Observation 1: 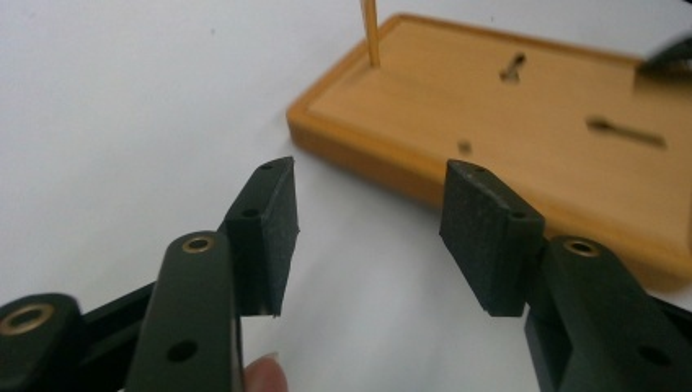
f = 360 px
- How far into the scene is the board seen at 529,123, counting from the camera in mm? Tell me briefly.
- That's 180 millimetres.
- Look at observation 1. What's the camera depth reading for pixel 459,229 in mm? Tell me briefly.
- Maybe 98 millimetres.
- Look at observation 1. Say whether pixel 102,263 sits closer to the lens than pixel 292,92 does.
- Yep
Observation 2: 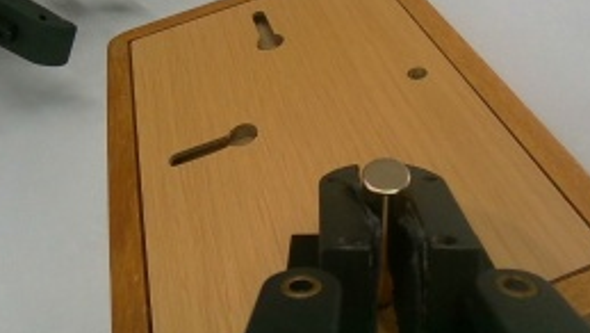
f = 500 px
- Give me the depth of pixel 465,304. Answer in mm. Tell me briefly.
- Looks like 69 millimetres.
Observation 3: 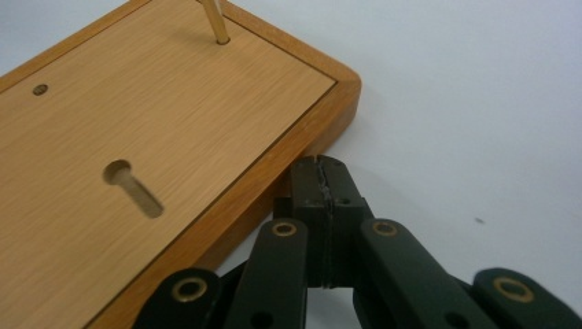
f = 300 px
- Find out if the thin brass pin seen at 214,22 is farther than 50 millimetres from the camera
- Yep
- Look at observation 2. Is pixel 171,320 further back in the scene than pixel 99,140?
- Nope
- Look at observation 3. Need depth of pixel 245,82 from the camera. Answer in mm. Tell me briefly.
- Looks like 109 millimetres.
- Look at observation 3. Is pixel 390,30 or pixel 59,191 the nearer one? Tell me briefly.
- Pixel 59,191 sits closer.
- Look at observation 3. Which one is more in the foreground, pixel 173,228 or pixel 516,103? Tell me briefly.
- That's pixel 173,228.
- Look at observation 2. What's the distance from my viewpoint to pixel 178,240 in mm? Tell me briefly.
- Estimated at 119 millimetres.
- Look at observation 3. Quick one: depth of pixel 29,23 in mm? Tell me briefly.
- Somewhere near 175 millimetres.
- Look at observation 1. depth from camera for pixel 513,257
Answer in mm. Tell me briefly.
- Pixel 513,257 sits about 77 millimetres away.
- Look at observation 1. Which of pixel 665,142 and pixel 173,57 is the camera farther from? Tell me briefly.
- Pixel 173,57 is the farther one.
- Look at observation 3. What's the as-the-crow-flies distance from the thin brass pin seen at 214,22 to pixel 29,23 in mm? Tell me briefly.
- It comes to 143 millimetres.
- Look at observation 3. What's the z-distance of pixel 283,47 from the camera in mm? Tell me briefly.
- Looks like 119 millimetres.
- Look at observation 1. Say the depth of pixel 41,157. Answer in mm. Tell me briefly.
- The camera is 164 millimetres from pixel 41,157.
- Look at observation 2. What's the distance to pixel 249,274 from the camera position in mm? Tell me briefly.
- The depth is 104 millimetres.
